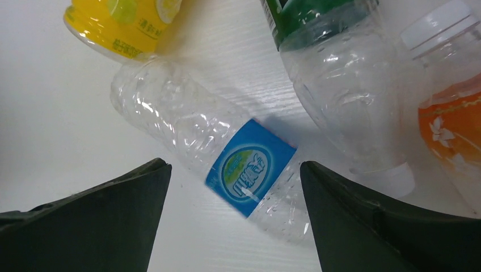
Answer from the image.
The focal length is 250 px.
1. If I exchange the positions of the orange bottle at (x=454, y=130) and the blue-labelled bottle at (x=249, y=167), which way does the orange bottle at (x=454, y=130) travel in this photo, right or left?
Left
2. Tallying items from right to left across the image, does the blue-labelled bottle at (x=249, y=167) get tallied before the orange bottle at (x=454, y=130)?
No
